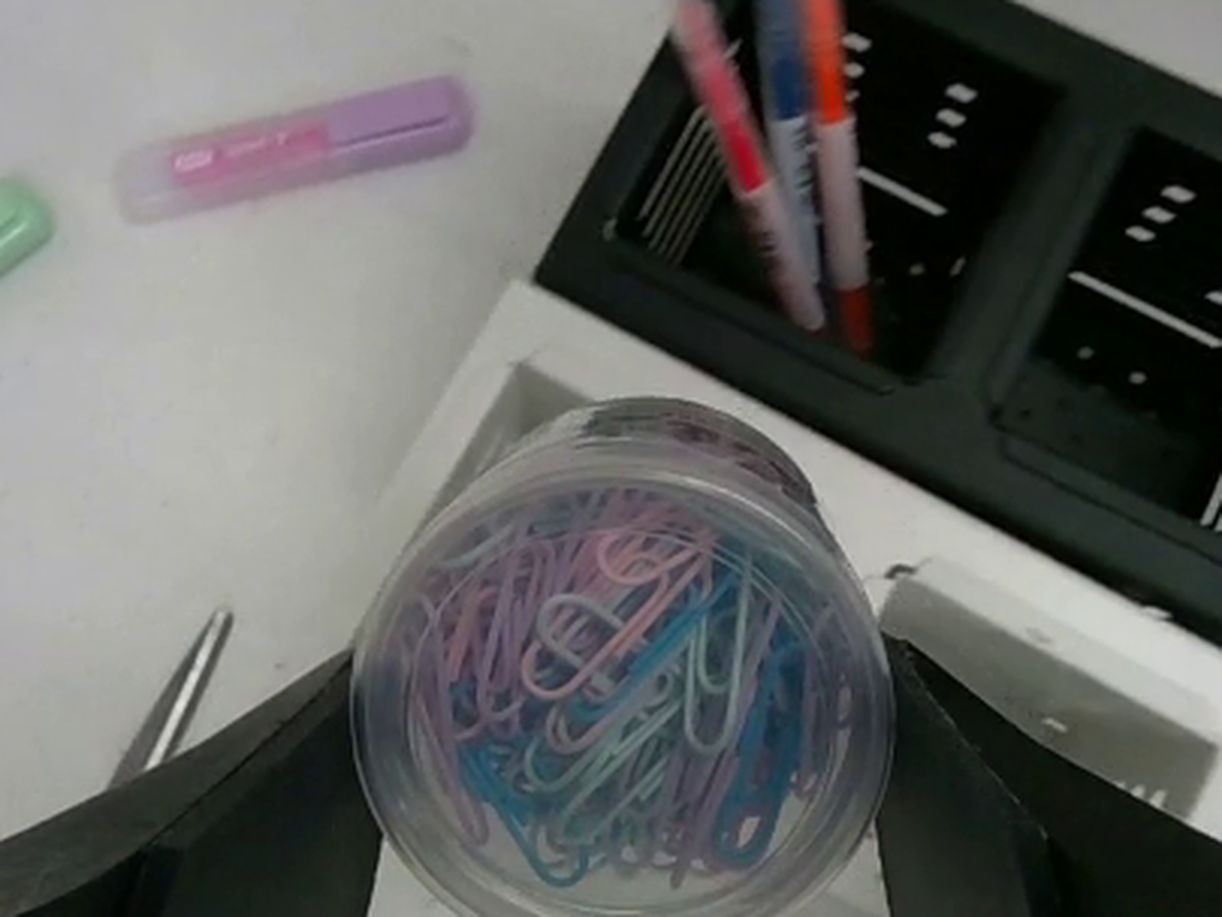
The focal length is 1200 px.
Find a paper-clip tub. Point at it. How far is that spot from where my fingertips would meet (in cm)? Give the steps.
Where the fingertips would meet: at (630, 669), depth: about 14.9 cm
Paper-clip tub: at (626, 586), depth: about 12.4 cm
Ahead = object depth - fingertip depth = 12.4 - 14.9 = -2.5 cm
Right of the fingertips: about 0.0 cm
Down from the fingertips: about -1.2 cm
Straight-line distance = sqrt(ahead^2 + right^2 + down^2) = sqrt((-2.5)^2 + 0.0^2 + (-1.2)^2) = 2.8 cm
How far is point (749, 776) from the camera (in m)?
0.126
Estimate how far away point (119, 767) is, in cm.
37.5
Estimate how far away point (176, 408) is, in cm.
39.1
